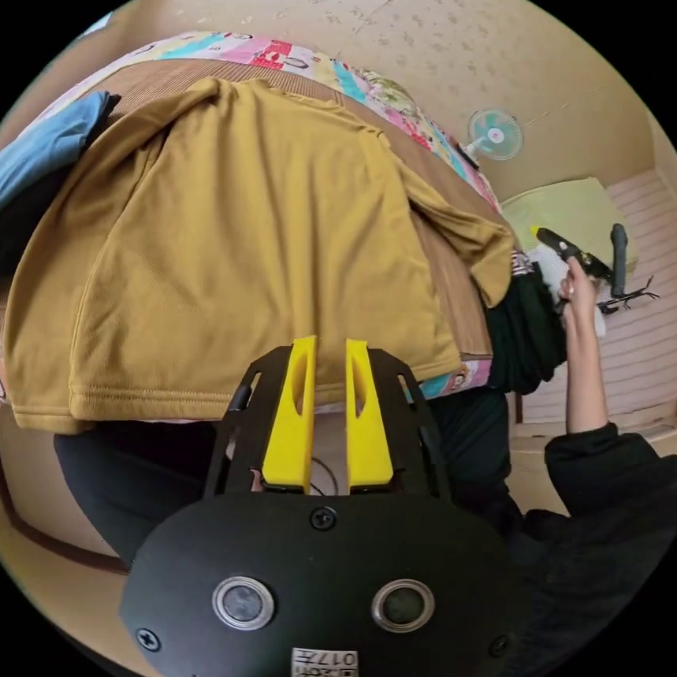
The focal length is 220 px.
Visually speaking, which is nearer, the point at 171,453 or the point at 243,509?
the point at 243,509

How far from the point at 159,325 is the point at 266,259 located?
10.2 cm

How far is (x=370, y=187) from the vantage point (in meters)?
0.277

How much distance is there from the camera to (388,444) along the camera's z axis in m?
0.071

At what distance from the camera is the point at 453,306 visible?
1.177ft

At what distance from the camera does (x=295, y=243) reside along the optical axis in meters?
0.198

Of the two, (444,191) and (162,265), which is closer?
(162,265)

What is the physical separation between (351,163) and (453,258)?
0.279m

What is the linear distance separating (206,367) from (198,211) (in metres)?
0.135

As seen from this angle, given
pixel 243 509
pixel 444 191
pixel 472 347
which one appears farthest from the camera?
pixel 444 191

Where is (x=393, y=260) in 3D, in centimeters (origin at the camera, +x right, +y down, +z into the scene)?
(6.8, -9.6, 26.2)

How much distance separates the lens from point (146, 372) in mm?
116

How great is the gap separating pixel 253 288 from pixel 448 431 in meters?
0.475

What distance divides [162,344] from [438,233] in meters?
0.483

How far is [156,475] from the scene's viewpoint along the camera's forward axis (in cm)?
13.2

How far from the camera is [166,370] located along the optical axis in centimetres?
12.4

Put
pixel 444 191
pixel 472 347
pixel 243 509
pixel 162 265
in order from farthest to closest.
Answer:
pixel 444 191 > pixel 472 347 > pixel 162 265 > pixel 243 509

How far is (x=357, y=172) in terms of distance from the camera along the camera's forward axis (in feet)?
0.888

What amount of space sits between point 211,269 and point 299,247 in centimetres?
8.4

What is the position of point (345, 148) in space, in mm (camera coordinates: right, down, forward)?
(13, -295, 272)

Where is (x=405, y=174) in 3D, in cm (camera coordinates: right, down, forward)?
(11.9, -28.9, 32.1)

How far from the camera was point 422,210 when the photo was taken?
1.180ft
